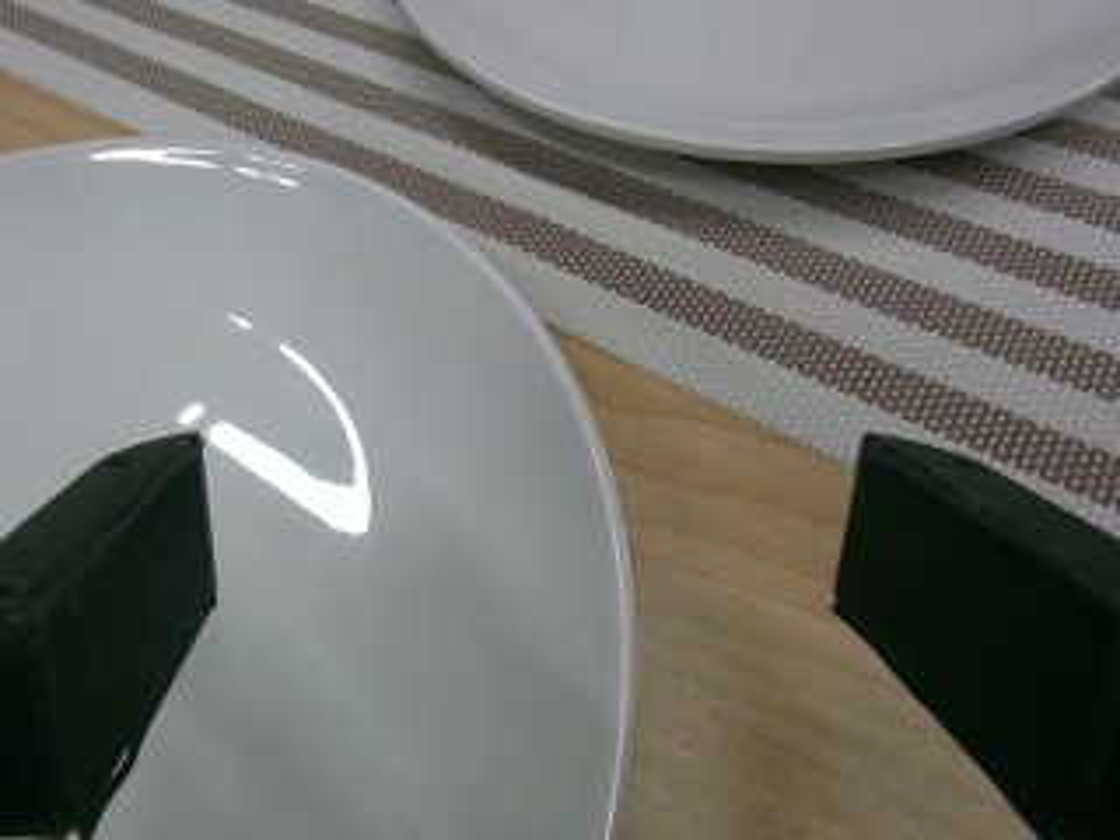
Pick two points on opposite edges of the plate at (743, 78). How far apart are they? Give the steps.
Actual size ≈ 13.2 cm
Edge pixels: (481, 82), (1111, 82)
Size in the image = 1111 - 481 = 630 px
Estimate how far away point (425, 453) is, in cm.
13.3
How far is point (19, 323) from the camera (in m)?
0.161
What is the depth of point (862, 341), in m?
0.151
